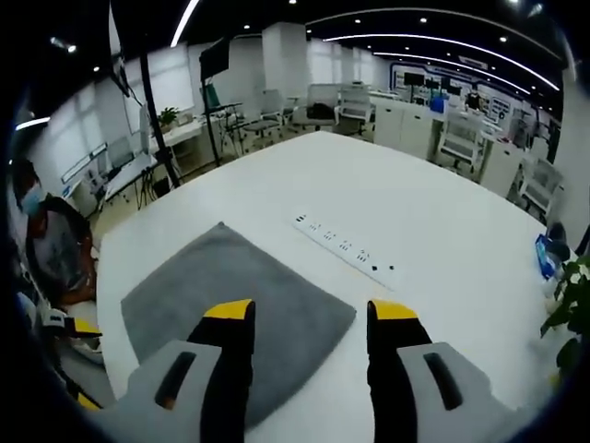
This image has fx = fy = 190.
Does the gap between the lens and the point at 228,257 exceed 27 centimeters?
Yes
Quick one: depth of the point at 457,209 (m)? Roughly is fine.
0.44 meters
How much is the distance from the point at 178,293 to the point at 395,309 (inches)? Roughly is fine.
15 inches
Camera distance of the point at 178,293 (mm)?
307 millimeters
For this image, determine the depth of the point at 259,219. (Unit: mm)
468 millimeters
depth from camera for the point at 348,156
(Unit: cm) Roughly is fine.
73 centimeters
